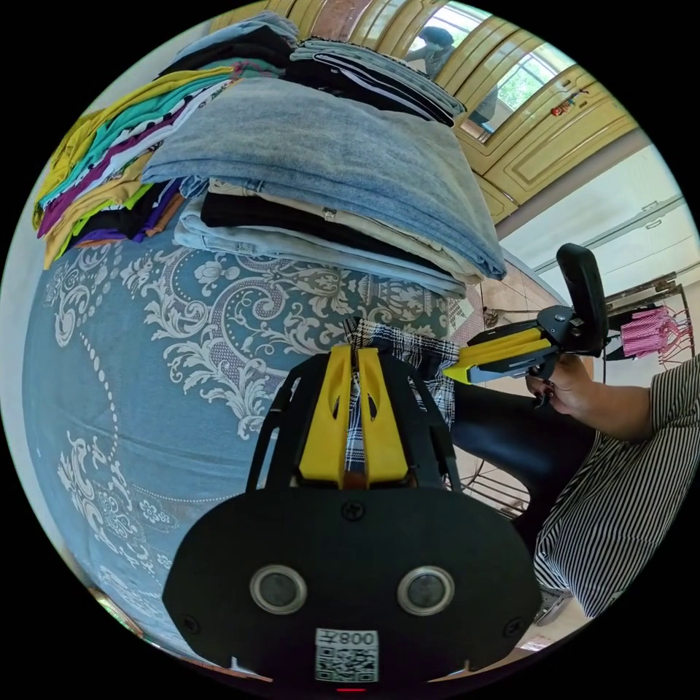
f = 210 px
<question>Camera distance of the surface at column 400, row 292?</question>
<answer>Approx. 265 mm.</answer>
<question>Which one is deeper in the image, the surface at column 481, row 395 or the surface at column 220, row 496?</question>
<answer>The surface at column 481, row 395.</answer>
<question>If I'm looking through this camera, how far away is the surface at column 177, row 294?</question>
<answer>Approx. 191 mm.</answer>
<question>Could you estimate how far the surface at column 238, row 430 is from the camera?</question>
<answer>Approx. 195 mm.</answer>
